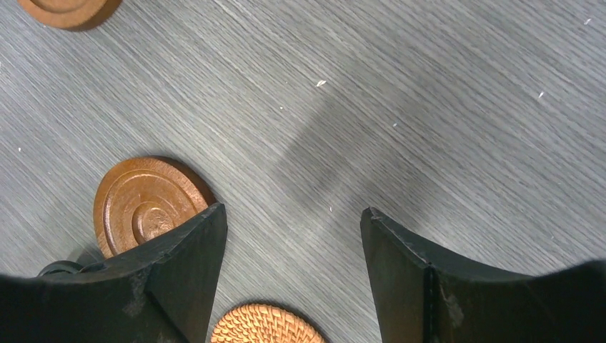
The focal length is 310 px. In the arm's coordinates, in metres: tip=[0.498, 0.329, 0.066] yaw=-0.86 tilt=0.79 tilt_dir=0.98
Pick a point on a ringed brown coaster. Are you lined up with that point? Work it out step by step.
Ringed brown coaster: at (152, 192)
Where the gripper would land, going straight down: (313, 195)
Offset right in the image ≈ -0.116 m
Offset up in the image ≈ -0.002 m
Image right, in the arm's axes = (cos(yaw), sin(yaw)) = (cos(-0.86), sin(-0.86)) = (0.652, -0.758)
Image up, in the arm's axes = (-sin(yaw), cos(yaw)) = (0.758, 0.652)
Move = offset right * image right + offset up * image up = -0.116 * (0.652, -0.758) + (-0.002) * (0.758, 0.652) = (-0.077, 0.087) m
New position = tip + move = (0.498, 0.329) + (-0.077, 0.087) = (0.421, 0.416) m
Distance to move = sqrt((-0.077)^2 + 0.087^2) = 0.116 m
Lined up (within 0.02 m)? 0.116 >= 0.02, so no
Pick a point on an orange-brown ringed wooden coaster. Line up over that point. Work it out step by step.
Orange-brown ringed wooden coaster: at (81, 21)
Where the gripper would land, going straight down: (313, 195)
Offset right in the image ≈ -0.161 m
Offset up in the image ≈ 0.116 m
Image right, in the arm's axes = (cos(yaw), sin(yaw)) = (cos(-0.86), sin(-0.86)) = (0.652, -0.758)
Image up, in the arm's axes = (-sin(yaw), cos(yaw)) = (0.758, 0.652)
Move = offset right * image right + offset up * image up = -0.161 * (0.652, -0.758) + 0.116 * (0.758, 0.652) = (-0.017, 0.198) m
New position = tip + move = (0.498, 0.329) + (-0.017, 0.198) = (0.481, 0.527) m
Distance to move = sqrt((-0.017)^2 + 0.198^2) = 0.199 m
Already lined up (within 0.02 m)? 0.199 >= 0.02, so no
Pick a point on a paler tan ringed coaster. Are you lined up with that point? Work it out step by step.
Paler tan ringed coaster: at (257, 323)
Where the gripper would land, going straight down: (313, 195)
Offset right in the image ≈ -0.039 m
Offset up in the image ≈ -0.092 m
Image right, in the arm's axes = (cos(yaw), sin(yaw)) = (cos(-0.86), sin(-0.86)) = (0.652, -0.758)
Image up, in the arm's axes = (-sin(yaw), cos(yaw)) = (0.758, 0.652)
Move = offset right * image right + offset up * image up = -0.039 * (0.652, -0.758) + (-0.092) * (0.758, 0.652) = (-0.095, -0.030) m
New position = tip + move = (0.498, 0.329) + (-0.095, -0.030) = (0.403, 0.299) m
Distance to move = sqrt((-0.095)^2 + (-0.030)^2) = 0.100 m
Lined up (within 0.02 m)? 0.100 >= 0.02, so no
